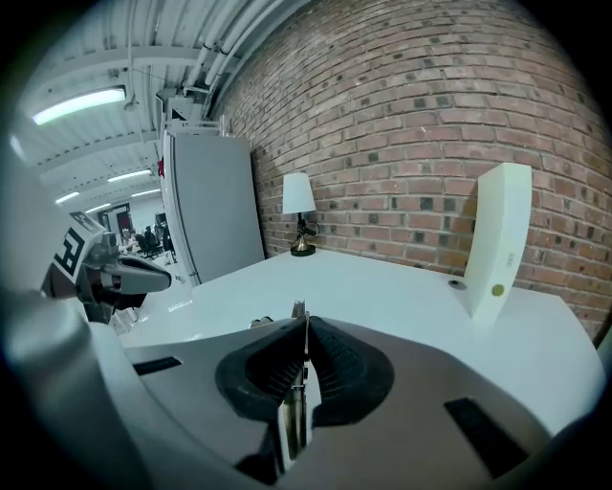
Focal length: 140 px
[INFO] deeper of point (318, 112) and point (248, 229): point (248, 229)
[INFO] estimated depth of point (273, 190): 90.5 cm
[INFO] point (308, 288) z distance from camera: 43.1 cm
